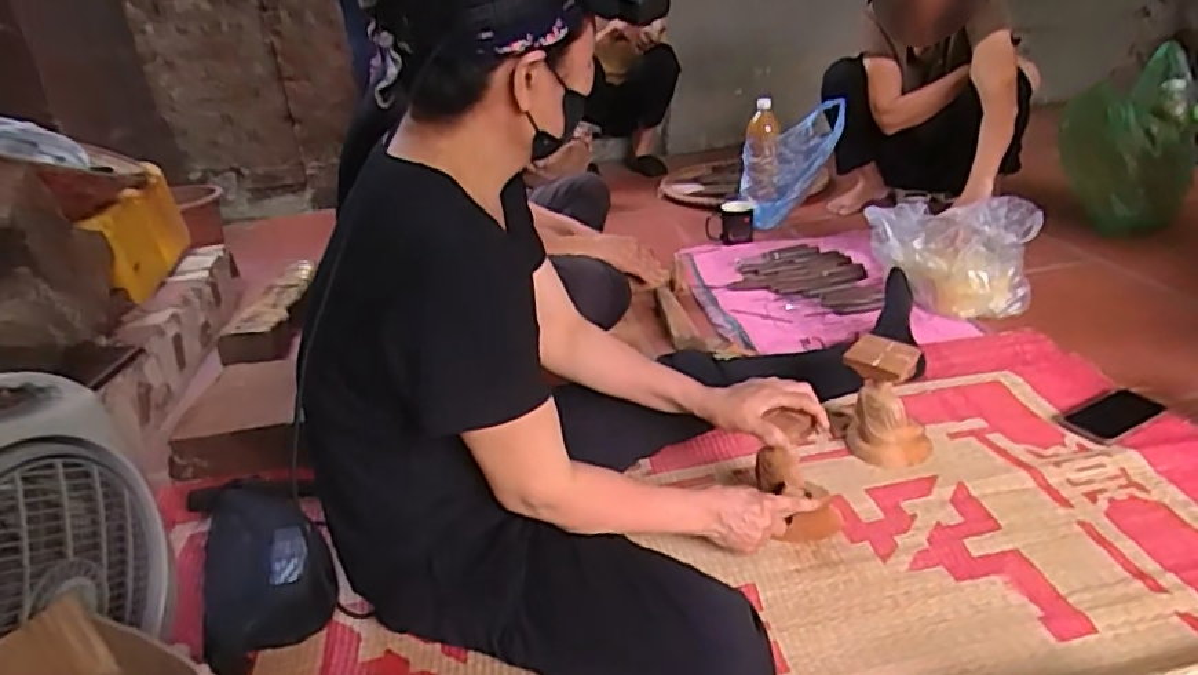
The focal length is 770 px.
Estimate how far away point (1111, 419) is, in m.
1.147
